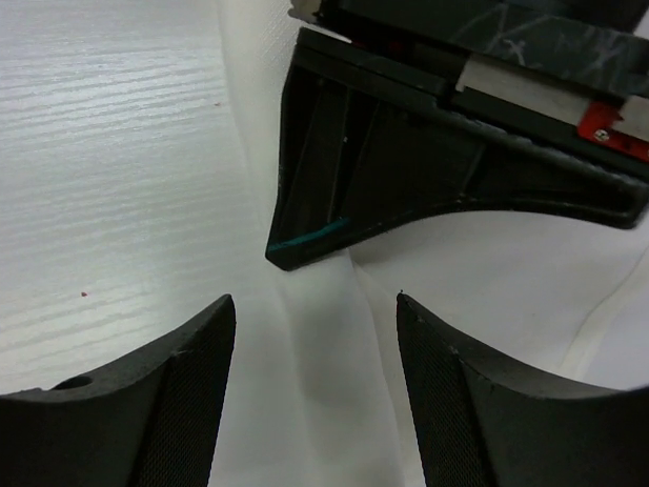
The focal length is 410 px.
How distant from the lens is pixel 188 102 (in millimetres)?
172

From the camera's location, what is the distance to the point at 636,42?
0.08 metres

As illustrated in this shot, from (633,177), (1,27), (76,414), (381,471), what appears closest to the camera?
(76,414)

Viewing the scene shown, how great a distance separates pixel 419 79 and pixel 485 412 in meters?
0.08

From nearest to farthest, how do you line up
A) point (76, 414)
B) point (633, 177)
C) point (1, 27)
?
point (76, 414) < point (633, 177) < point (1, 27)

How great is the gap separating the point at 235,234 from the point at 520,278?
5.90 inches

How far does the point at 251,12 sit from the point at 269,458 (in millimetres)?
201

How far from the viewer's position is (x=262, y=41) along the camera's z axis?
0.18m

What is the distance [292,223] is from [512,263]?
127 millimetres

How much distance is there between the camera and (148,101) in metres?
0.17

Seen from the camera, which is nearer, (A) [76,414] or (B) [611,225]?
(A) [76,414]

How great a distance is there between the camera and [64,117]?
16.1 cm

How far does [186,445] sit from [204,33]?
0.517 feet

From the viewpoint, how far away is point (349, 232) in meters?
0.14

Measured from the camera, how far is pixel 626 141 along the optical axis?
0.279ft

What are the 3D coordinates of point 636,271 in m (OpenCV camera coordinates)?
(0.181, 0.017, 0.238)

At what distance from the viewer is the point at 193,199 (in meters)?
0.17

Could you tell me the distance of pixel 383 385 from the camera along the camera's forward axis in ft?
0.66

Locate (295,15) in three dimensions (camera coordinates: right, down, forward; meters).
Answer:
(-0.008, -0.060, 0.108)

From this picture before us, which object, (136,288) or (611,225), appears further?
(136,288)

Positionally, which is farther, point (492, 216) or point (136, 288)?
point (492, 216)

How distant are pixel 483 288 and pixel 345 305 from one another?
0.07m

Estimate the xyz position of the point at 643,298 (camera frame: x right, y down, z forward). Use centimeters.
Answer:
(18.7, 3.2, 24.1)
